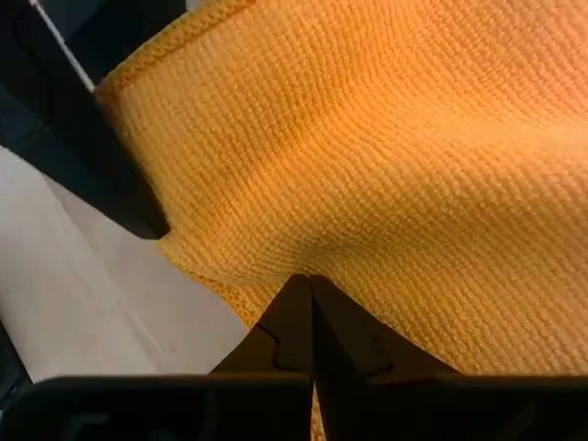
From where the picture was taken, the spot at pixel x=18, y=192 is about 159 mm away.
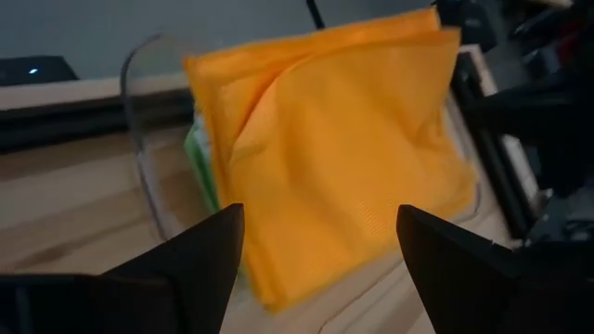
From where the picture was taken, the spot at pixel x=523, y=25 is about 3168 mm away.
